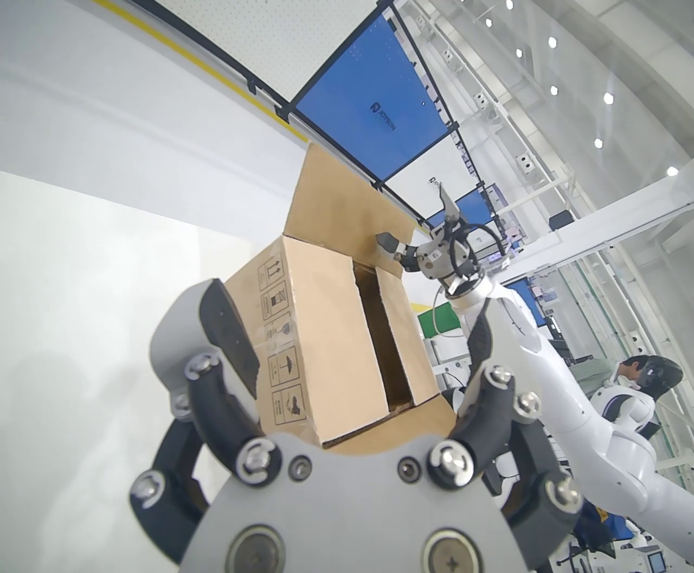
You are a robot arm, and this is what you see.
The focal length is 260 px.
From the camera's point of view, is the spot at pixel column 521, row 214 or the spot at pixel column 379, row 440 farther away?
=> The spot at pixel column 521, row 214
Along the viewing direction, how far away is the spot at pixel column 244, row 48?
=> Approx. 1.73 metres
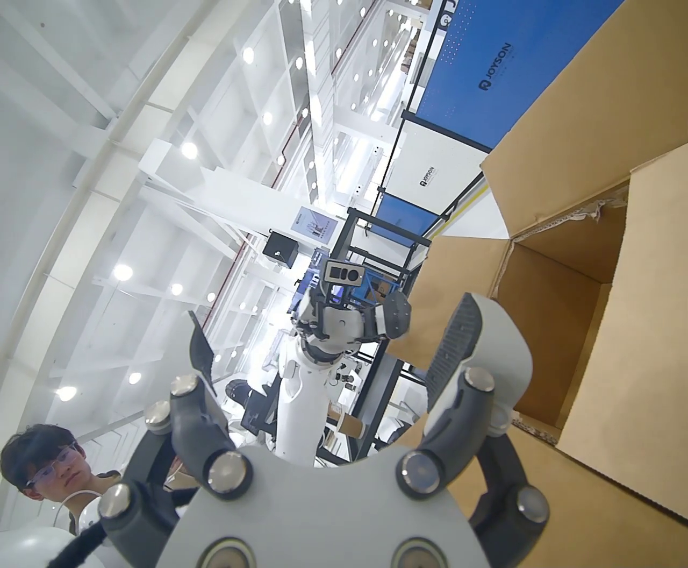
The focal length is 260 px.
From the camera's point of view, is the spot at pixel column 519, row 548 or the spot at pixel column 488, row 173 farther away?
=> The spot at pixel column 488, row 173
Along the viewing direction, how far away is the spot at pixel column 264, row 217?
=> Approx. 3.85 metres
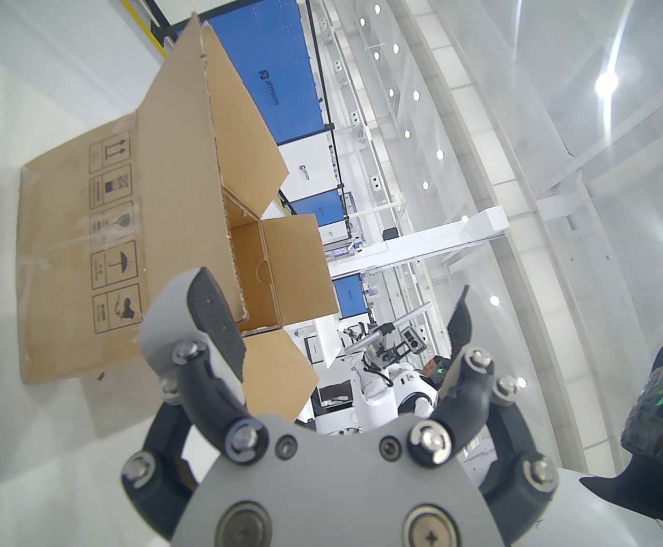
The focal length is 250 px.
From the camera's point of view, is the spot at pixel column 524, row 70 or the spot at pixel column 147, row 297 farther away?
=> The spot at pixel column 524, row 70
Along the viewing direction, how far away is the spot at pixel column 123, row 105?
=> Approx. 1.23 metres
